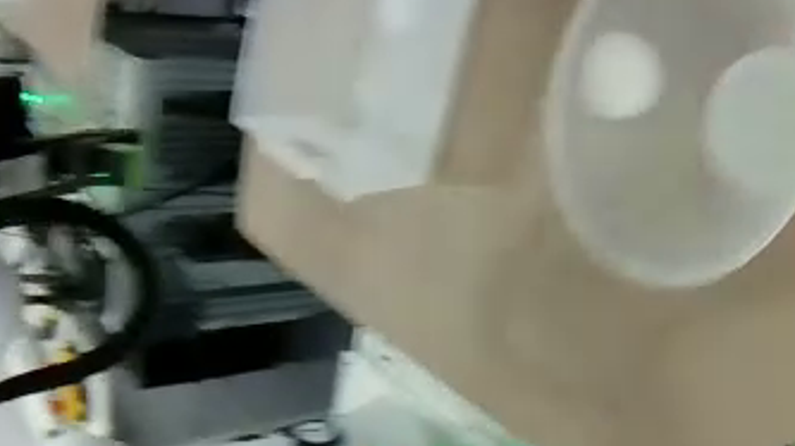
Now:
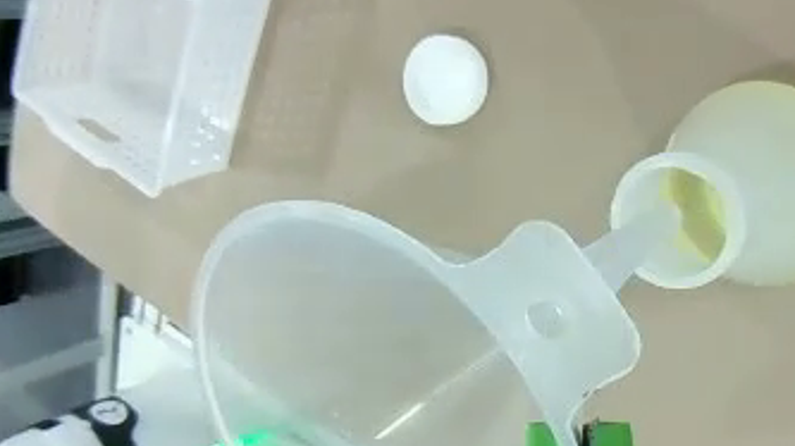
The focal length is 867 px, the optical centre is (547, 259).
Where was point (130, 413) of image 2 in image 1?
[335, 435]
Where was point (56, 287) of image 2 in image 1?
[311, 357]
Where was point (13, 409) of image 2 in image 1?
out of view
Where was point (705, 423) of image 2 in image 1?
out of view
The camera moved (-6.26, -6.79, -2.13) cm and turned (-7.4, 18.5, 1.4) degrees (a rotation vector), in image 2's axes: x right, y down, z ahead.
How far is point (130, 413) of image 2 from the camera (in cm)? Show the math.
Match in image 1: (335, 435)
Lens distortion: too large to triangulate
Depth by eye ≈ 76.6 cm
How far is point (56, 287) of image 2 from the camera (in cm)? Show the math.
Match in image 1: (311, 357)
Lens distortion: too large to triangulate
Depth by eye ≈ 216.9 cm
